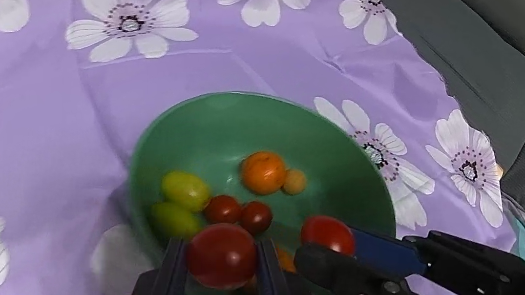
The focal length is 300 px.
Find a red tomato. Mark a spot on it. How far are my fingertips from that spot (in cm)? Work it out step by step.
Where the fingertips would meet: at (224, 251), depth: about 13.1 cm
Red tomato: at (222, 253), depth: about 10.9 cm
Forward = object depth - fingertip depth = 10.9 - 13.1 = -2.2 cm
Right of the fingertips: about -0.1 cm
Down from the fingertips: about -0.5 cm
Distance = sqrt(forward^2 + right^2 + down^2) = sqrt((-2.2)^2 + (-0.1)^2 + (-0.5)^2) = 2.3 cm
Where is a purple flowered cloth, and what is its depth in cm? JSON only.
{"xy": [3, 70], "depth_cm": 33.2}
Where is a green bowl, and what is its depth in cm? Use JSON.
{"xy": [203, 136], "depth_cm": 27.8}
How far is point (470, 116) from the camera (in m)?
0.478
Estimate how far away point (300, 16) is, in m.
0.603
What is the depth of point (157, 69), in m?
0.400
